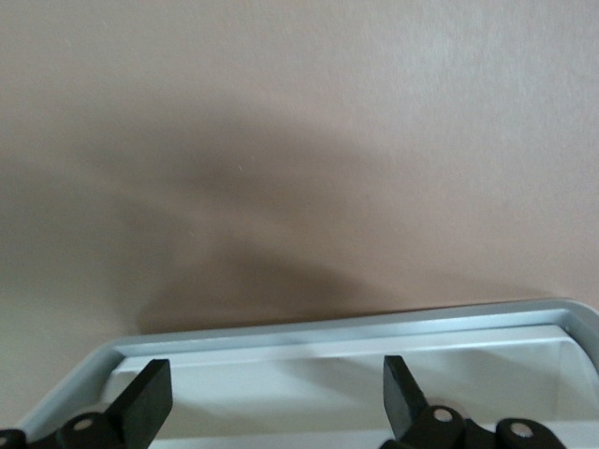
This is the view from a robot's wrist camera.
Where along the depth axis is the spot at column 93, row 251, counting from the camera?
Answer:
~220mm
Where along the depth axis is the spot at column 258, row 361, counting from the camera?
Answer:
~196mm
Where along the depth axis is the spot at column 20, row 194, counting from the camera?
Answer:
~213mm
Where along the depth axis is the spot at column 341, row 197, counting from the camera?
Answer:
~190mm
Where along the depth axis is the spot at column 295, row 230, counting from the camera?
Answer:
~199mm
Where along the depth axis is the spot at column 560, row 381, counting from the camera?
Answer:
~173mm
